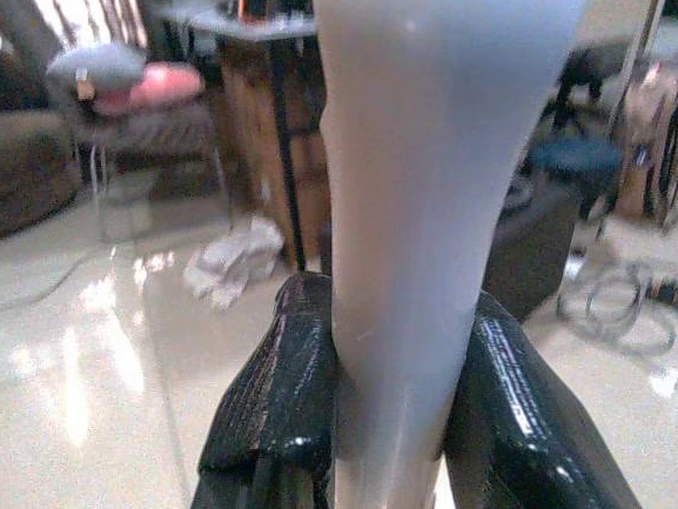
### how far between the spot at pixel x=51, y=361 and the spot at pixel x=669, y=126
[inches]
66.8

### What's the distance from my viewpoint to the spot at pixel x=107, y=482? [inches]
33.7

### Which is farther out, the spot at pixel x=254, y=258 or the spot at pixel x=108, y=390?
spot at pixel x=254, y=258

